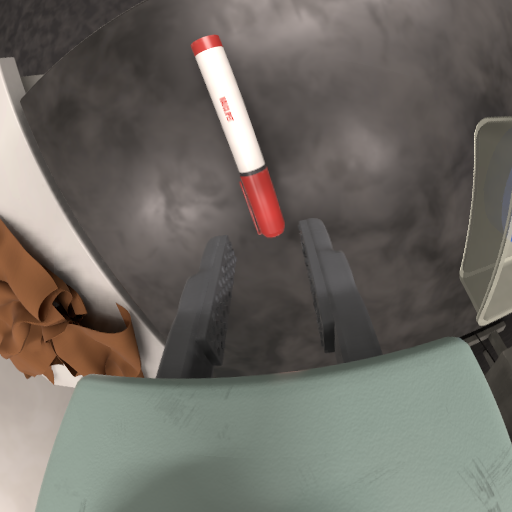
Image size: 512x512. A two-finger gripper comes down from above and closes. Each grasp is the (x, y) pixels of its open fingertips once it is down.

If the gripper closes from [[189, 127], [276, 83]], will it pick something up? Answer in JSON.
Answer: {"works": true}

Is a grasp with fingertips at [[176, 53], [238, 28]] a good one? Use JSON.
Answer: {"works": false, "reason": "off_balance"}

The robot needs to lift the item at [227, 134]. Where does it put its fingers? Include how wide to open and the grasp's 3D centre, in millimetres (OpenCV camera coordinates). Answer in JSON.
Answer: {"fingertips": [[213, 148], [273, 130]], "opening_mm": 39, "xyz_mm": [-8, -73, 149]}

